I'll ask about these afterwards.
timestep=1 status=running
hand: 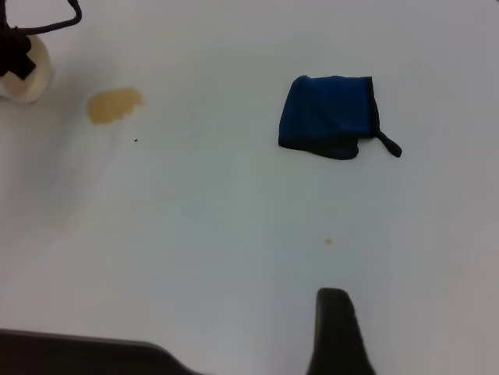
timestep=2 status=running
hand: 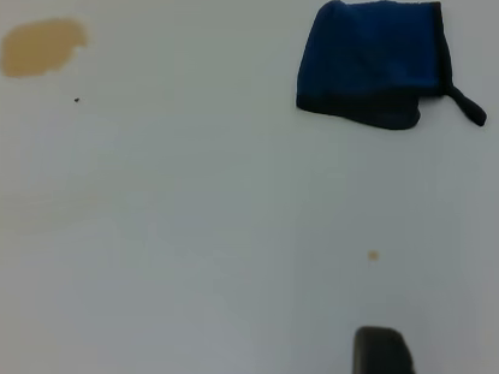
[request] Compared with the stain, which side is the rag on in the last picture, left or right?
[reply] right
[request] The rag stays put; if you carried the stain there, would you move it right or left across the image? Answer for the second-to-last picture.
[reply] right
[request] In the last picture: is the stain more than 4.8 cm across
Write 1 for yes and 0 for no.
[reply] 1
